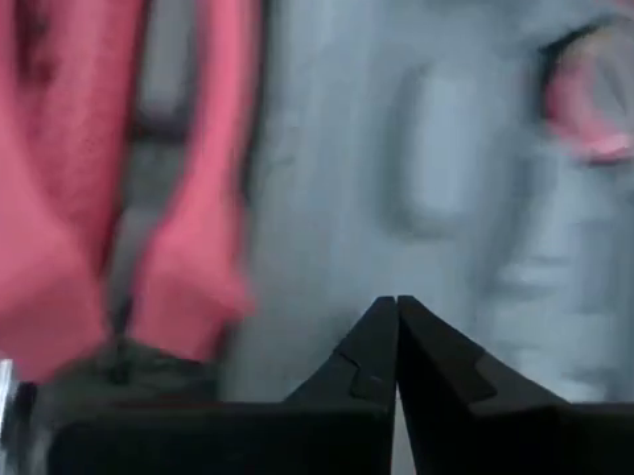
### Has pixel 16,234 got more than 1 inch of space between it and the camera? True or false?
True

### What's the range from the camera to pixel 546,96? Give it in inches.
Estimated at 5.9 inches.

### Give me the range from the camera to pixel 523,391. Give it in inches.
That's 2.3 inches.

